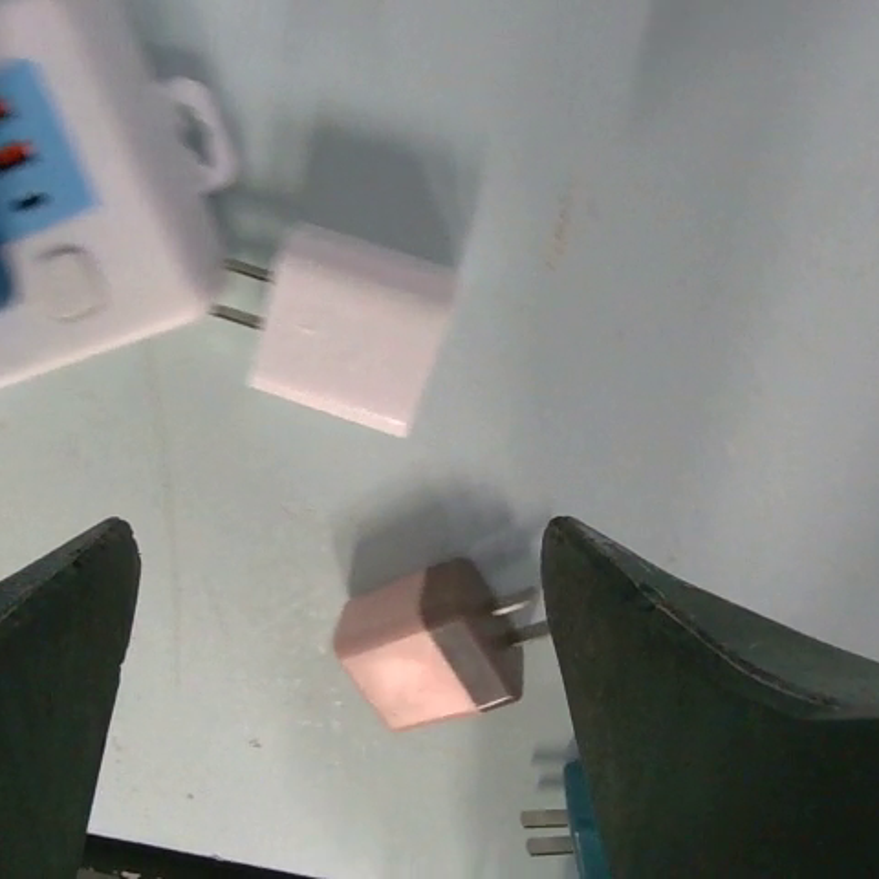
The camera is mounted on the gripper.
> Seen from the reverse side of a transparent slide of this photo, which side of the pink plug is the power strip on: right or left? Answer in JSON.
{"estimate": "right"}
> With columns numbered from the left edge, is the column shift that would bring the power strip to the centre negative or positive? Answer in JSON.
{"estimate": "positive"}
